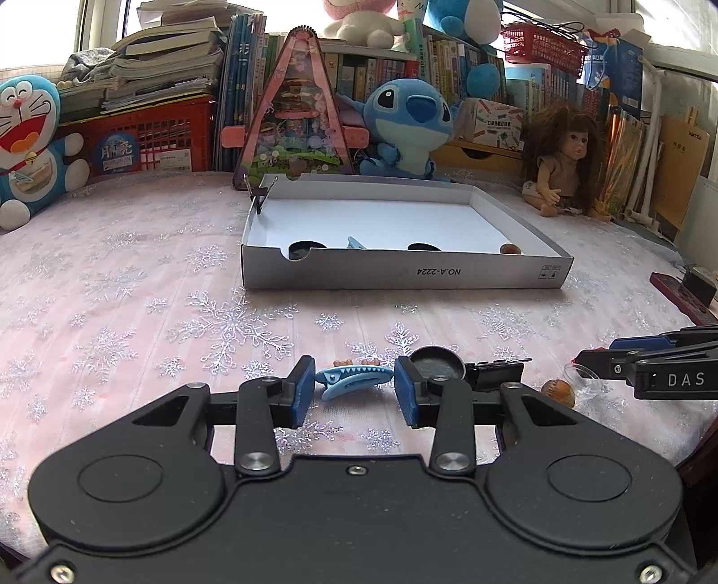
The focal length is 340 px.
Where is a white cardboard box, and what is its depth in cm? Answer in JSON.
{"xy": [404, 271], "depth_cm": 24.8}
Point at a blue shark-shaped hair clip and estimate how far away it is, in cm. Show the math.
Pixel: (355, 378)
Endpoints: (324, 386), (385, 366)
Size in pixels = √((385 − 324)² + (386 − 366)²) = 64 px
True size ≈ 3.1 cm
Depth = focal length × true size ÷ size in pixels = 340 × 3.1 ÷ 64 = 16.5 cm
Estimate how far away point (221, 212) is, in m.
0.36
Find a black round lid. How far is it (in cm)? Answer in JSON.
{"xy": [435, 362], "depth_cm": 18.8}
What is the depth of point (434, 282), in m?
0.26
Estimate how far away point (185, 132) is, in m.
0.47
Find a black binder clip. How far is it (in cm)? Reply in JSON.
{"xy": [498, 374], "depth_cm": 17.1}
